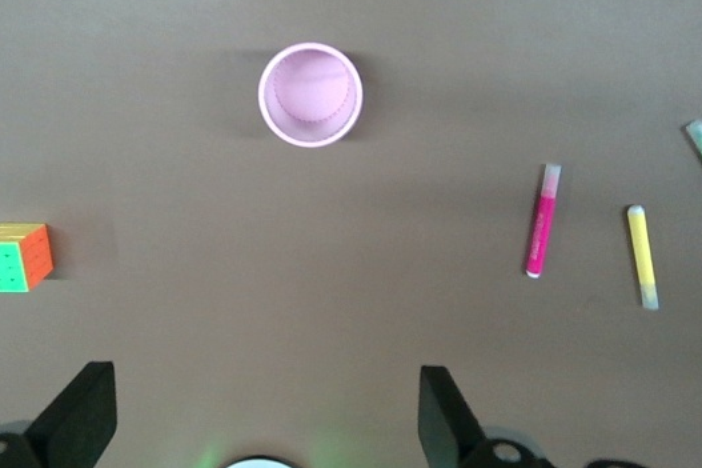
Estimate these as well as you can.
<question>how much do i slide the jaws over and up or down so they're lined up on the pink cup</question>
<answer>right: 0.023 m, up: 0.142 m</answer>
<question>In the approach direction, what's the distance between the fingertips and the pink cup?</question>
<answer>0.385 m</answer>
